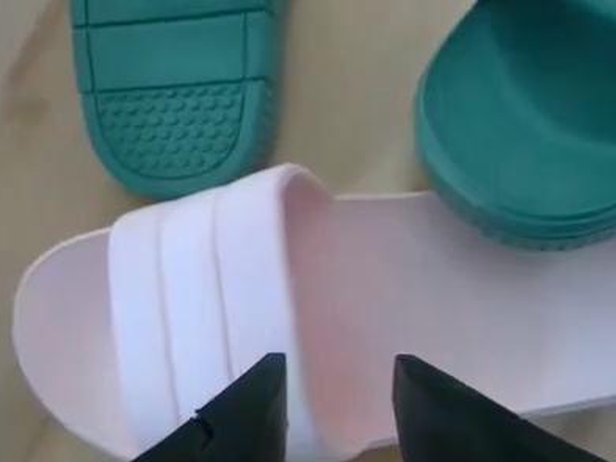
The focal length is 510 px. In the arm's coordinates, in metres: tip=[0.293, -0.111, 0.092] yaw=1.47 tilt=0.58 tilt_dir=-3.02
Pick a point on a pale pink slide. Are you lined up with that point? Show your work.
Pale pink slide: at (369, 315)
Going straight down, the gripper lands at: (356, 385)
Offset right in the image ~ 0.006 m
Offset up in the image ~ 0.025 m
Image right, in the arm's axes = (cos(yaw), sin(yaw)) = (cos(1.47), sin(1.47)) = (0.101, 0.995)
Image up, in the arm's axes = (-sin(yaw), cos(yaw)) = (-0.995, 0.101)
Move = offset right * image right + offset up * image up = 0.006 * (0.101, 0.995) + 0.025 * (-0.995, 0.101) = (-0.024, 0.008) m
New position = tip + move = (0.293, -0.111) + (-0.024, 0.008) = (0.269, -0.103) m
Distance to move = sqrt((-0.024)**2 + 0.008**2) = 0.025 m
Lined up (within 0.02 m)? 0.025 >= 0.02, so no
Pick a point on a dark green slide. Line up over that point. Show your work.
Dark green slide: at (604, 110)
Going straight down, the gripper lands at: (356, 385)
Offset right in the image ~ 0.085 m
Offset up in the image ~ 0.087 m
Image right, in the arm's axes = (cos(yaw), sin(yaw)) = (cos(1.47), sin(1.47)) = (0.101, 0.995)
Image up, in the arm's axes = (-sin(yaw), cos(yaw)) = (-0.995, 0.101)
Move = offset right * image right + offset up * image up = 0.085 * (0.101, 0.995) + 0.087 * (-0.995, 0.101) = (-0.078, 0.093) m
New position = tip + move = (0.293, -0.111) + (-0.078, 0.093) = (0.215, -0.018) m
Distance to move = sqrt((-0.078)**2 + 0.093**2) = 0.121 m
Lined up before the move (within 0.02 m)? 0.121 >= 0.02, so no
